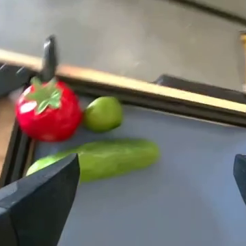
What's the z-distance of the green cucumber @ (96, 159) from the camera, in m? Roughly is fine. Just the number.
0.26
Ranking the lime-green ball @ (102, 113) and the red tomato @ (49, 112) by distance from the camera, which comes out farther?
lime-green ball
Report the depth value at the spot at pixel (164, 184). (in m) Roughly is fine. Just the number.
0.31
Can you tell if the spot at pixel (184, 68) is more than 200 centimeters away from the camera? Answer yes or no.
No
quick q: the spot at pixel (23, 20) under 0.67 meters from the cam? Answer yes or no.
No
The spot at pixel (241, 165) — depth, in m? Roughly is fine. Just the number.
0.10
